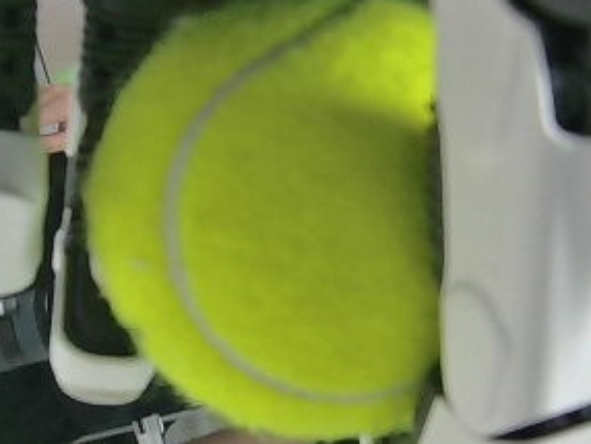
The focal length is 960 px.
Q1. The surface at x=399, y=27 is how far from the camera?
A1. 104 millimeters.

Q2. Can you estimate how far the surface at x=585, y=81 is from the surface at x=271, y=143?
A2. 34 millimeters.

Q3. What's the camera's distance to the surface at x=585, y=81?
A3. 80 millimeters.

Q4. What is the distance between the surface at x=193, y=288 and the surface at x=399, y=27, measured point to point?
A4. 36 millimeters.

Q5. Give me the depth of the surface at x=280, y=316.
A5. 105 millimeters.

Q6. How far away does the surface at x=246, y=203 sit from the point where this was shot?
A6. 103 millimeters.

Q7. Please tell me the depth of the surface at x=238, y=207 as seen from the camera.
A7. 103 millimeters.

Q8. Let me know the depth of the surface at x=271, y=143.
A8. 102 millimeters.

